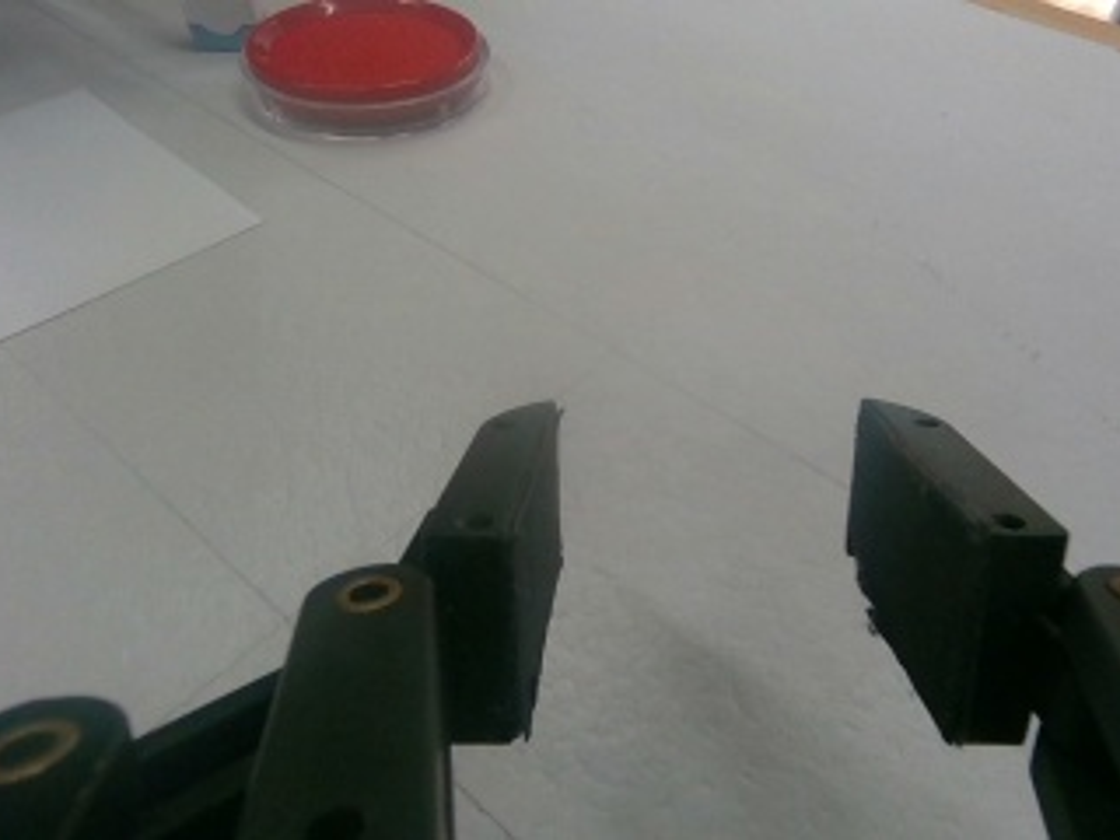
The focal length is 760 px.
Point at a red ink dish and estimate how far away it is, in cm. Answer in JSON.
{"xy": [365, 68], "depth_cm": 24.5}
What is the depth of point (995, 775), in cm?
12.4
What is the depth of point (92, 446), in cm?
15.5
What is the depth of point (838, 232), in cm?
22.3
